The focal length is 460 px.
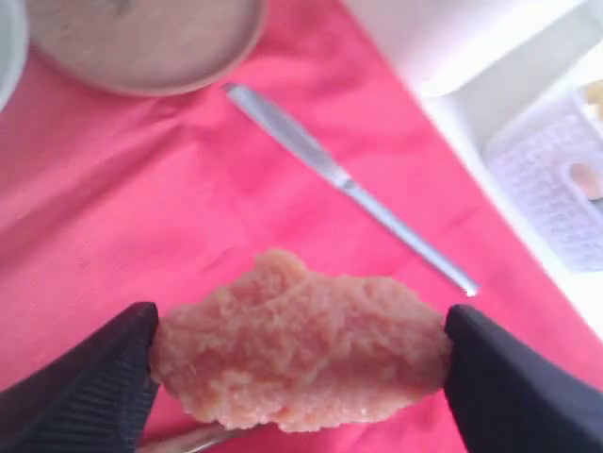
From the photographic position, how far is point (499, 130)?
0.339 meters

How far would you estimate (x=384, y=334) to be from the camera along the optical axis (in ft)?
0.331

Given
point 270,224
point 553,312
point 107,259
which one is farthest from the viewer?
point 553,312

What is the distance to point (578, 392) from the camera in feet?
0.246

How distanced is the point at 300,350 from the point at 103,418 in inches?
1.53

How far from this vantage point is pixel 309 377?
9.4 cm

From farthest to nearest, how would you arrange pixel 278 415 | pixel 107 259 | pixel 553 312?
pixel 553 312 > pixel 107 259 > pixel 278 415

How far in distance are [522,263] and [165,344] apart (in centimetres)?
27.8

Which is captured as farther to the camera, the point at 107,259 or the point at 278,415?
the point at 107,259

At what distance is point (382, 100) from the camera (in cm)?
32.0

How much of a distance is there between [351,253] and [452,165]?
10.0cm

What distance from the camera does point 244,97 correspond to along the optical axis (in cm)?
29.3

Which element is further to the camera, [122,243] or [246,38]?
[246,38]

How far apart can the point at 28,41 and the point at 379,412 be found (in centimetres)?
27.2

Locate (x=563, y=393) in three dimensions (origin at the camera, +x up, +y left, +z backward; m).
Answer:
(-0.029, -0.042, -0.075)

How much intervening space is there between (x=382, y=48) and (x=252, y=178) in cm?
12.9

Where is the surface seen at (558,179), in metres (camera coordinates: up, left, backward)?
(0.018, -0.168, -0.303)

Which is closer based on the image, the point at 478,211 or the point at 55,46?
the point at 55,46

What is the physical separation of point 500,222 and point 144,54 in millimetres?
254

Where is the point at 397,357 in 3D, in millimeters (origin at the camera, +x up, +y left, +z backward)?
(-32, -21, -99)

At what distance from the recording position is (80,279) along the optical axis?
0.776ft

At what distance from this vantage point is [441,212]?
31.0 cm

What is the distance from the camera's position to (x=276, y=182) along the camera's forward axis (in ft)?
0.932
